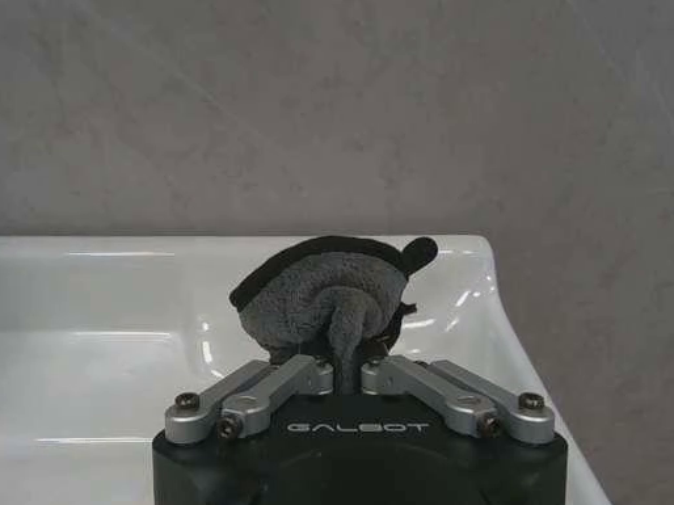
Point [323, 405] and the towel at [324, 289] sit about 64 millimeters from each other.
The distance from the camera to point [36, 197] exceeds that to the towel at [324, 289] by 151 millimeters.
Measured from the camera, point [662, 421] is 567 millimeters away.
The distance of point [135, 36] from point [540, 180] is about 304 millimeters.
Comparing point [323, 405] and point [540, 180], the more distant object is point [540, 180].
